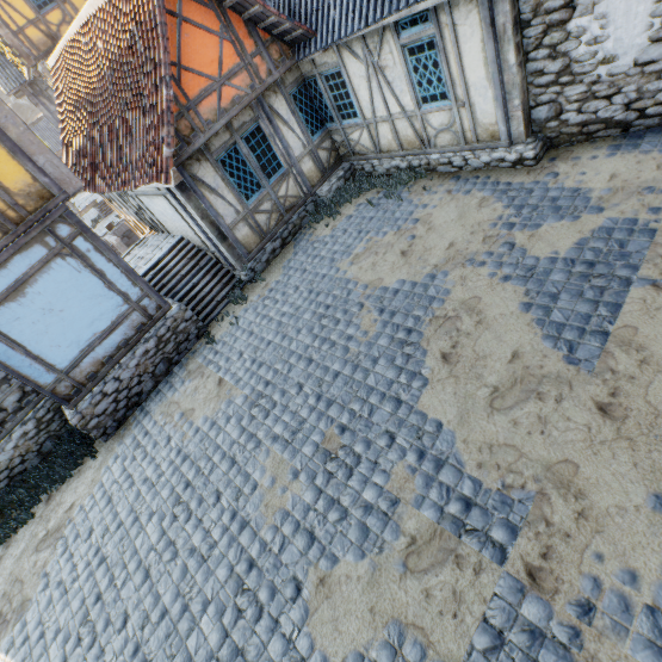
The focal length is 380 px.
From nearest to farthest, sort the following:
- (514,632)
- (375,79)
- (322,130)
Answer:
(514,632)
(375,79)
(322,130)

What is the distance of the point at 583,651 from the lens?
3537 mm

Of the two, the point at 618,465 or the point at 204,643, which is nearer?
the point at 618,465

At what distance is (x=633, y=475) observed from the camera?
4.14 metres

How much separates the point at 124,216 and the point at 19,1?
33.1 ft

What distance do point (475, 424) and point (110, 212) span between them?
974 inches

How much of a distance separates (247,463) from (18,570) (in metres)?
5.11

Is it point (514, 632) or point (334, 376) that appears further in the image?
point (334, 376)

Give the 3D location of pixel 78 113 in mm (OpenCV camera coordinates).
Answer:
(-7349, -6301, 10439)

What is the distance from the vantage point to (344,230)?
374 inches

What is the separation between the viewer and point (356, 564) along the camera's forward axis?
15.4ft

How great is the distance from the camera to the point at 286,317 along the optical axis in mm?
8297

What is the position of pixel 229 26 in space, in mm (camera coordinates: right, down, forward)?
(-2083, -6215, 7445)

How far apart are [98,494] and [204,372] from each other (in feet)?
10.00

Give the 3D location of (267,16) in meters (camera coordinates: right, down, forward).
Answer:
(-1.30, -6.41, 7.45)

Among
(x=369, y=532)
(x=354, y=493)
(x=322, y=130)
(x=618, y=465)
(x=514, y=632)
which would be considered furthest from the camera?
(x=322, y=130)

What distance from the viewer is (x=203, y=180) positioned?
8386 millimetres

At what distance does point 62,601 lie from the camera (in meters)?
6.19

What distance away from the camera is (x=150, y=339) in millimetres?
8445

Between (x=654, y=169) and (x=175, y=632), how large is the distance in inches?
394

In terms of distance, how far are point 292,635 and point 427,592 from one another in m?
1.66

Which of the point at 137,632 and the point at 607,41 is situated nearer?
the point at 137,632

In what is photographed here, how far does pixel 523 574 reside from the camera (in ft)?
13.2
